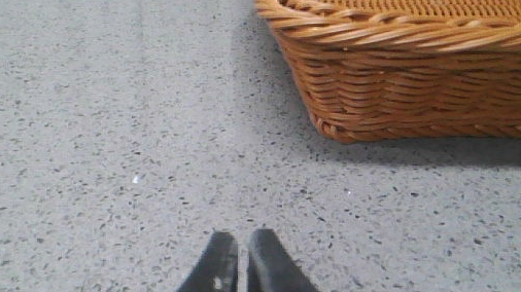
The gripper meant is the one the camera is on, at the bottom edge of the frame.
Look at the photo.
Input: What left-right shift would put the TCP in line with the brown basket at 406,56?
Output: right: 6.2 cm
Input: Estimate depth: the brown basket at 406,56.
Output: 18.7 cm
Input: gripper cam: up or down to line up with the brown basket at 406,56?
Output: up
